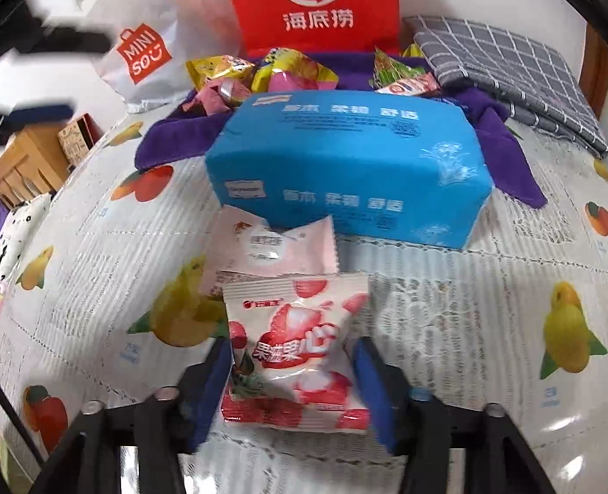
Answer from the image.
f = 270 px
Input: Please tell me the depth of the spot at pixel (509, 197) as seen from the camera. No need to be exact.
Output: 17 cm.
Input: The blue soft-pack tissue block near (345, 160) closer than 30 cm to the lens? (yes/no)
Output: Yes.
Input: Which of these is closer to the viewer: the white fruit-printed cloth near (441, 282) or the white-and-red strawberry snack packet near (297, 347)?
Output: The white-and-red strawberry snack packet.
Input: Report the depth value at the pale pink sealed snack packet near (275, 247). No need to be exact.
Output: 13 cm.
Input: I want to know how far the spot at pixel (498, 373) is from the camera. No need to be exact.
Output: 10 cm.
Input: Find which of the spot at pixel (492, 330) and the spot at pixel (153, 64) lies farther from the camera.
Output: The spot at pixel (153, 64).
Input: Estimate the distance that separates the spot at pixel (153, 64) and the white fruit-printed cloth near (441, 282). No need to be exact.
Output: 47 cm.
